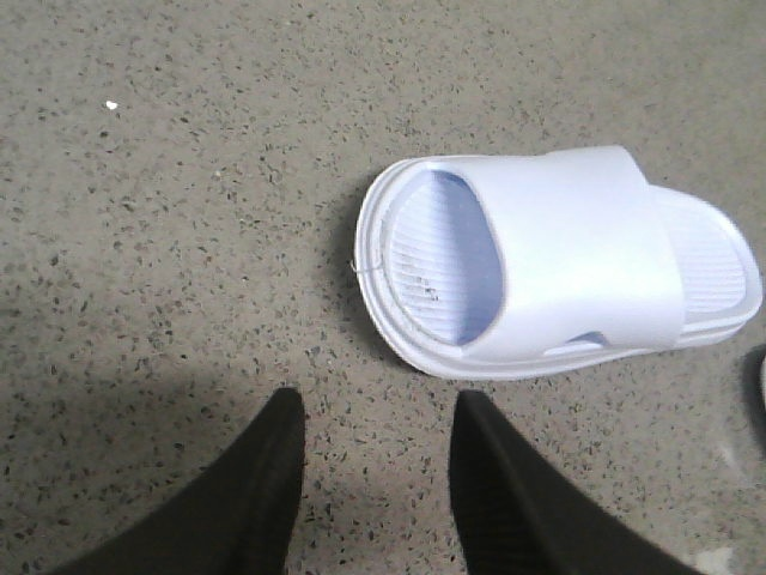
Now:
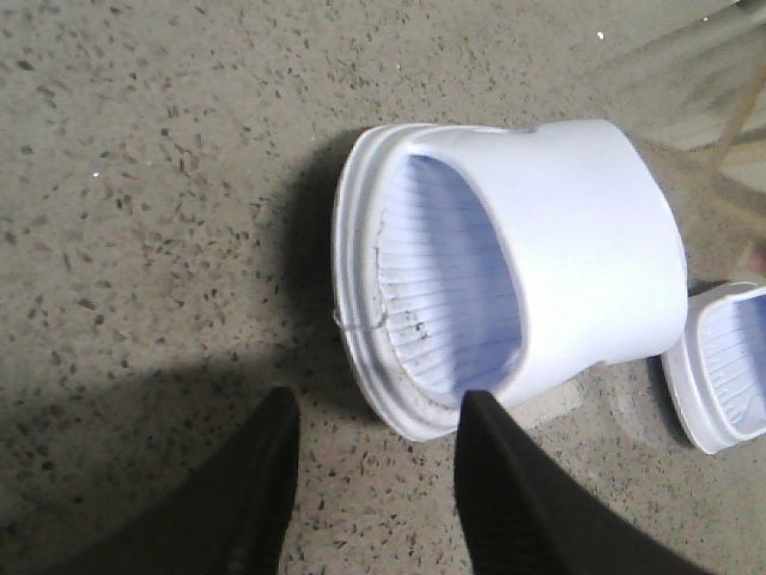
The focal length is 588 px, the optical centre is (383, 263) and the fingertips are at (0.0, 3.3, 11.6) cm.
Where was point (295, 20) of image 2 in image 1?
[363, 93]
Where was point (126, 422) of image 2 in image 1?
[217, 319]
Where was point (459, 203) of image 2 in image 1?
[467, 204]
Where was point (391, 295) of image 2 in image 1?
[404, 262]
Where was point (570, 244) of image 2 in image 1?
[558, 237]
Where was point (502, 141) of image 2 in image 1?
[511, 162]
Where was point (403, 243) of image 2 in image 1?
[420, 232]
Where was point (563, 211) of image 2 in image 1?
[555, 211]
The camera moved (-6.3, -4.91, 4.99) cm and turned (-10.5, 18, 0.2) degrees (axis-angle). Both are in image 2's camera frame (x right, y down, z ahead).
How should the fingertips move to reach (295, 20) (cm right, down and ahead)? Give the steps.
Match in image 1: (363, 93)
Lens distortion: small
Without the rotation = (363, 93) rotated by (10.5, -18, -0.2) degrees = (159, -48)
Parallax in x = 159 - 295 = -136 px
Pixels from centre = 159 - 383 = -224 px
Depth = (focal length · move right - pixels from centre · move ahead) / parallax = (588 · (-6.3) - (-224) · 4.99) / (-136) = (-3704.4 - (-1117.76)) / (-136) = -2586.64 / (-136) = 19.0 cm
Right of the camera = (x - centre x) · depth / focal length = (295 - 383) · 19.0 / 588 = -2.8 cm
Down from the camera = (y - centre y) · depth / focal length = (20 - 263) · 19.0 / 588 = -7.9 cm
Offset = (right, down, depth) - fingertips = (-2.8, -7.9, 19.0) - (0.0, 3.3, 11.6) = (-2.8, -11.2, 7.4) cm
Would closing now pinch that exact spot? no
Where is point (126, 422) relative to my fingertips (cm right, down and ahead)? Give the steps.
Match in image 1: (217, 319)
Lens distortion: small
Without the rotation = (217, 319) rotated by (10.5, -18, -0.2) degrees = (-10, 211)
Parallax in y = 211 - 422 = -211 px
Pixels from centre = 211 - 263 = -52 px
Depth = (focal length · move down - pixels from centre · move ahead) / parallax = (588 · (-4.91) - (-52) · 4.99) / (-211) = (-2887.08 - (-259.48)) / (-211) = -2627.6 / (-211) = 12.5 cm
Right of the camera = (x - centre x) · depth / focal length = (126 - 383) · 12.5 / 588 = -5.5 cm
Down from the camera = (y - centre y) · depth / focal length = (422 - 263) · 12.5 / 588 = 3.4 cm
Offset = (right, down, depth) - fingertips = (-5.5, 3.4, 12.5) - (0.0, 3.3, 11.6) = (-5.5, 0.1, 0.9) cm
Would closing now pinch that exact spot? no
